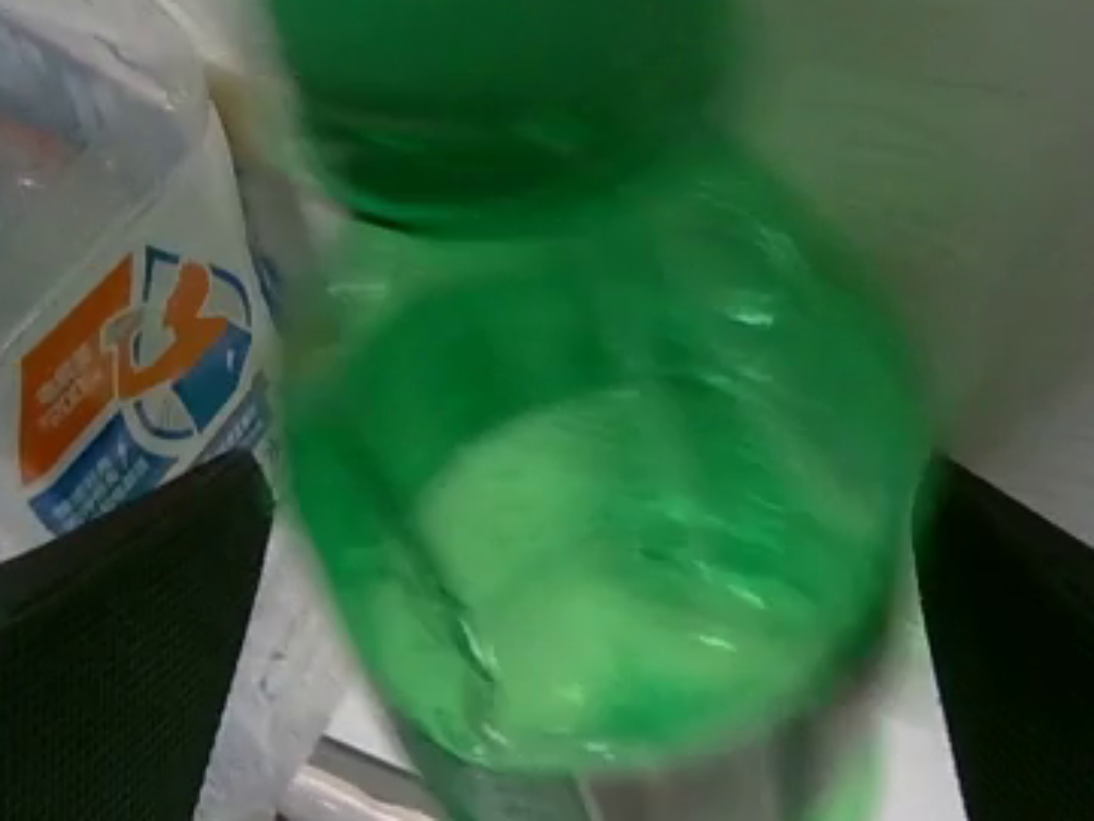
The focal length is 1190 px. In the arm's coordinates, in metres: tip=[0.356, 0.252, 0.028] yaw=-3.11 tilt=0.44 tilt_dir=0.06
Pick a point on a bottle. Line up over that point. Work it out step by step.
Bottle: pixel (610, 431)
Spot straight below the gripper: (641, 383)
Offset right in the image: about 0.011 m, after correcting for the viewing angle (in raw pixels, the point is left of the landing spot)
Offset up in the image: about 0.037 m, after correcting for the viewing angle (in raw pixels, the point is below the landing spot)
Image right, in the arm's axes = (cos(yaw), sin(yaw)) = (cos(-3.11), sin(-3.11)) = (-1.000, -0.032)
Image up, in the arm's axes = (-sin(yaw), cos(yaw)) = (0.032, -1.000)
Move = offset right * image right + offset up * image up = 0.011 * (-1.000, -0.032) + 0.037 * (0.032, -1.000) = (-0.010, -0.037) m
New position = tip + move = (0.356, 0.252) + (-0.010, -0.037) = (0.346, 0.215) m
Distance to move = sqrt((-0.010)^2 + (-0.037)^2) = 0.038 m
Lined up already (within 0.02 m)? 0.038 >= 0.02, so no
